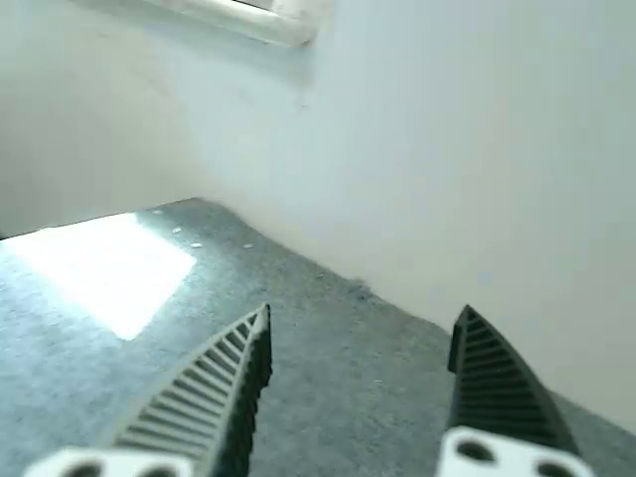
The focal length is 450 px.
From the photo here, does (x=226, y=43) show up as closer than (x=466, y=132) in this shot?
No

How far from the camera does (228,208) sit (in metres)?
0.641

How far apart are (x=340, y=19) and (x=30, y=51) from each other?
0.550 meters

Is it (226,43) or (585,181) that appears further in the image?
(226,43)

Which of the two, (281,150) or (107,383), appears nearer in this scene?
(107,383)

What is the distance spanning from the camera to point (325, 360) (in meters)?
0.423

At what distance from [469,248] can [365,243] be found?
0.123 m

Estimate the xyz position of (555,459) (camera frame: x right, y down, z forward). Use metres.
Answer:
(0.038, 0.035, 0.071)

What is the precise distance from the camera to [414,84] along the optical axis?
474 millimetres

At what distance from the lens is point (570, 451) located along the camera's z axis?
0.075 meters

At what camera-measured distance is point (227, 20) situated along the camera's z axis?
0.532m

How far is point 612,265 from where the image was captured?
43.5cm

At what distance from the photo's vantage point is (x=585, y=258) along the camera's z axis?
0.444 metres

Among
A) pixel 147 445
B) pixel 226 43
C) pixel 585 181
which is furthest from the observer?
pixel 226 43

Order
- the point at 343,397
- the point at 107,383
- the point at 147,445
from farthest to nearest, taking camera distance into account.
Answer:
1. the point at 343,397
2. the point at 107,383
3. the point at 147,445

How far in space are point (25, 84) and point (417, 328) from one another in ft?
2.449

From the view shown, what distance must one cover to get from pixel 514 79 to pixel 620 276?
217 millimetres

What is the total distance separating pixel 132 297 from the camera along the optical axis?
42.1cm

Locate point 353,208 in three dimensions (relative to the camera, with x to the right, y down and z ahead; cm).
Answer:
(4.5, -4.0, 54.8)

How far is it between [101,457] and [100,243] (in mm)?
457

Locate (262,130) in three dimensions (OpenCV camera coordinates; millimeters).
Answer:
(-69, -142, 577)

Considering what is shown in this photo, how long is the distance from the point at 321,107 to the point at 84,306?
1.080ft

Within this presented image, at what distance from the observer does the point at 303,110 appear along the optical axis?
54.2 cm
